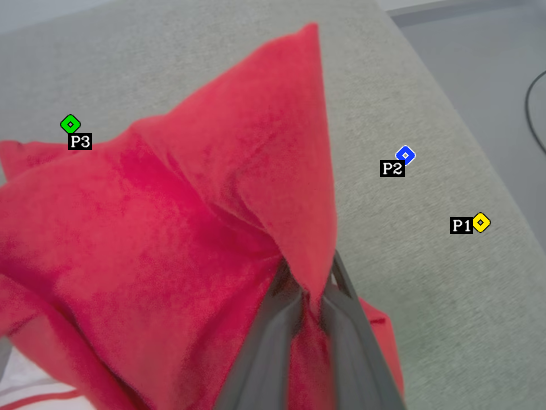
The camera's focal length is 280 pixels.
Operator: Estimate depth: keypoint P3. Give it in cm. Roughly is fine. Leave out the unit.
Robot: 21
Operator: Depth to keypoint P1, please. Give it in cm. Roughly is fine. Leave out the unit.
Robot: 17
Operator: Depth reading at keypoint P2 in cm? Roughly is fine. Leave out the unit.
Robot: 19
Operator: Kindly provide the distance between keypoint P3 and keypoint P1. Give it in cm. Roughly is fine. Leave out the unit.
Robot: 29
